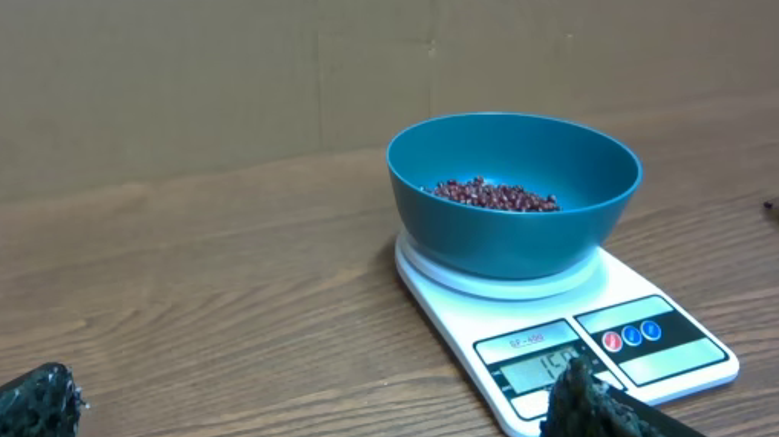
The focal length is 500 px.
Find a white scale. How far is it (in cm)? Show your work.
Position in the image: (518, 324)
Opposite edges: (444, 337), (737, 362)
Size in the image = sqrt((737 - 444)^2 + (362 - 337)^2) = 294 px
True size ≈ 16.8 cm
Distance from the camera = focal length * true size / size in the image = 500 * 16.8 / 294 = 28.6 cm
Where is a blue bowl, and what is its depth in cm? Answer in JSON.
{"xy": [541, 153], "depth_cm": 40.3}
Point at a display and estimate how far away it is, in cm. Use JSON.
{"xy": [530, 375], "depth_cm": 28.4}
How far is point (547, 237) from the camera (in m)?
0.287
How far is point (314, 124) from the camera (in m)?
0.617
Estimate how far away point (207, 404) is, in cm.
30.1
